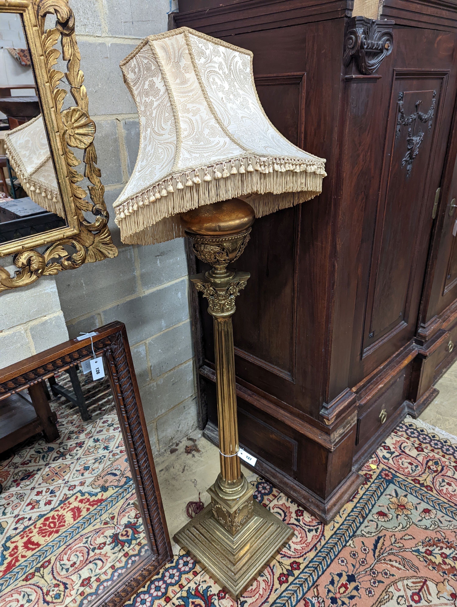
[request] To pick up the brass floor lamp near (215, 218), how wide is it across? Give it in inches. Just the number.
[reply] 21.2
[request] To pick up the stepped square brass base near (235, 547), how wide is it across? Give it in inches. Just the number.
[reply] 14.3
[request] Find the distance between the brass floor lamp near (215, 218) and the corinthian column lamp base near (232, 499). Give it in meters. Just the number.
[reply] 1.065
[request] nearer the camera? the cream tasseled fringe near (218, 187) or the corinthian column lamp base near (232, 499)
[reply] cream tasseled fringe
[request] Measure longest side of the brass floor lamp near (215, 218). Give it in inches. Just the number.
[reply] 59.3
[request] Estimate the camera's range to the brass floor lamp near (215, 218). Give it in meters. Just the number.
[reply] 1.500
